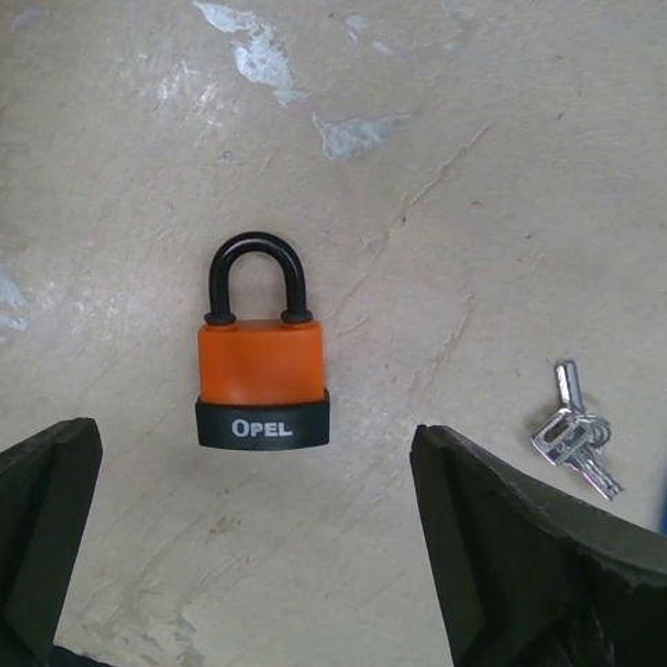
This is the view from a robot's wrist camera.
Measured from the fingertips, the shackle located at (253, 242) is 2.9 inches away.
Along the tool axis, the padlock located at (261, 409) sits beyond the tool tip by 1.4 inches.
